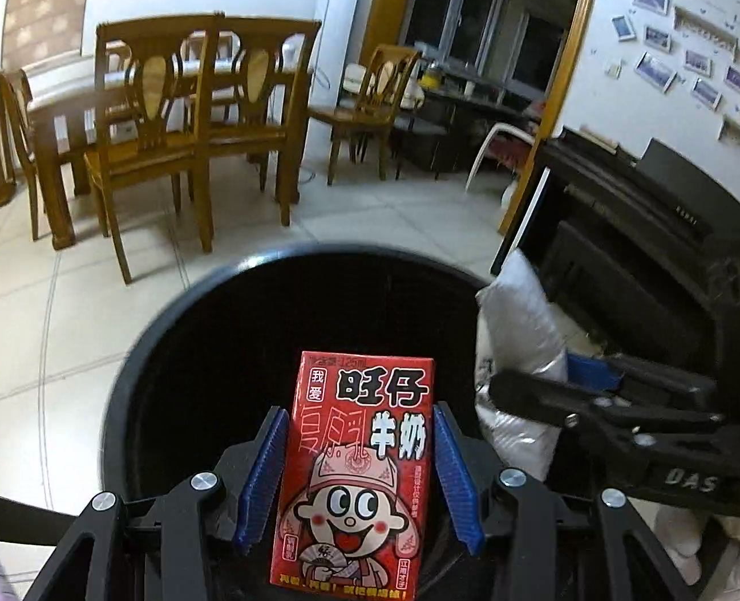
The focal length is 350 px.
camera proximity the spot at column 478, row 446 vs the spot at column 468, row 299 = spot at column 478, row 446
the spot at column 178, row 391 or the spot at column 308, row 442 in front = spot at column 308, row 442
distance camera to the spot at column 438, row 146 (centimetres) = 263
